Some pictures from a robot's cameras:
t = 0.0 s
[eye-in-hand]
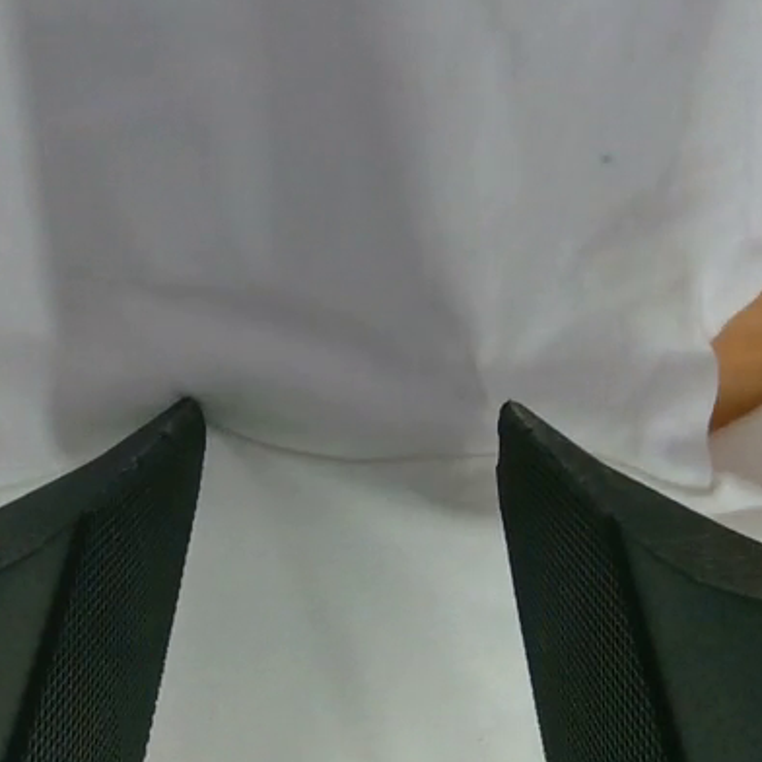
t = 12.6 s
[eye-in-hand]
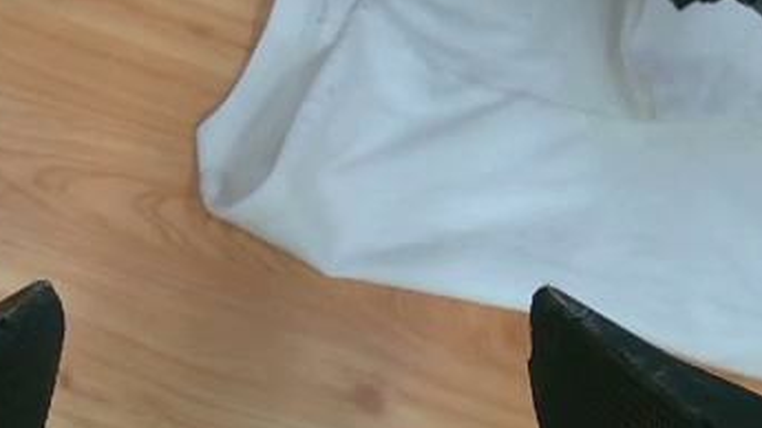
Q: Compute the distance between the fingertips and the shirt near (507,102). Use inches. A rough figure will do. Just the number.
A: 11
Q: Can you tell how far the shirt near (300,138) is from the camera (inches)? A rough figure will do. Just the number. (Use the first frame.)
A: 5
